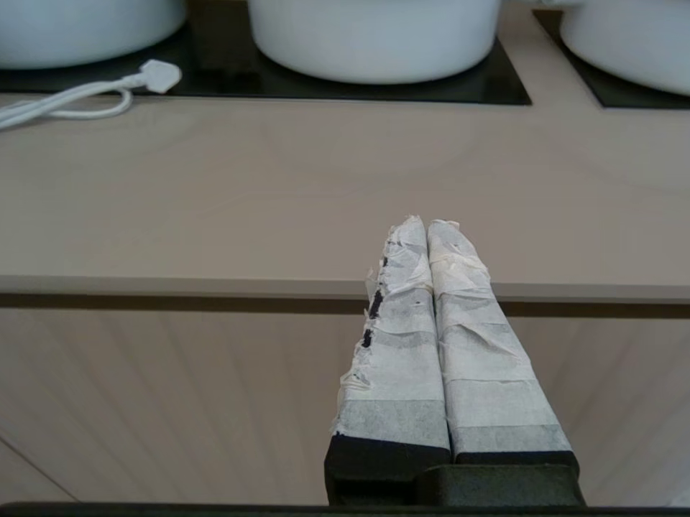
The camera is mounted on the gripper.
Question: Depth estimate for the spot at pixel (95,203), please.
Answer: 40.0 cm.

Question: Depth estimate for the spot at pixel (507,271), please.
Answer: 33.0 cm.

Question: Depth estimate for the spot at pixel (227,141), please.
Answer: 45.8 cm.

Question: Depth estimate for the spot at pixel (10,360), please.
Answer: 41.6 cm.

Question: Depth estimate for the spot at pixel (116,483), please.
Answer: 59.3 cm.

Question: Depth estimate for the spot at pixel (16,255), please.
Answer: 36.1 cm.

